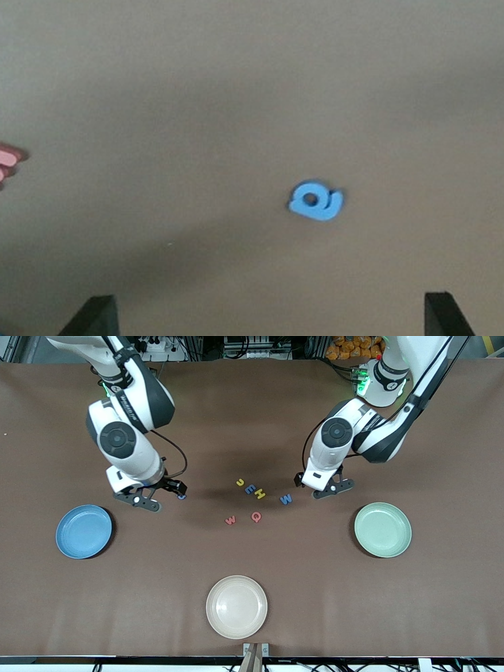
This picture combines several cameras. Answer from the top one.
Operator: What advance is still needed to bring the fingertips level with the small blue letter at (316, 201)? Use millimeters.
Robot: About 191 mm
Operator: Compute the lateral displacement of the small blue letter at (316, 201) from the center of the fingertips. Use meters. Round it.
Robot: 0.02 m right
